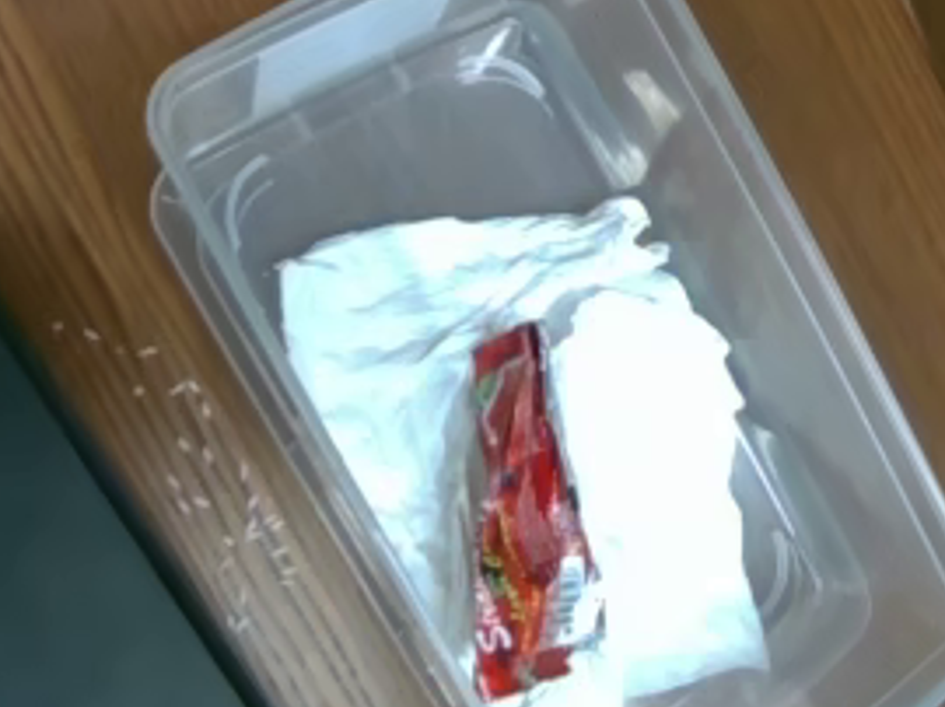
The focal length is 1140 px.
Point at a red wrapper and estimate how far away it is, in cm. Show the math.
Location: (533, 561)
Endpoints: (535, 327), (539, 680)
Span in pixels = sqrt((539 - 535)**2 + (680 - 327)**2) = 353 px
Actual span ~ 12.9 cm
Depth = focal length * actual span / span in pixels = 1140 * 12.9 / 353 = 41.7 cm
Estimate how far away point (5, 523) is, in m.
0.406
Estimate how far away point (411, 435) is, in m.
0.437
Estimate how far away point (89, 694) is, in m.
0.410
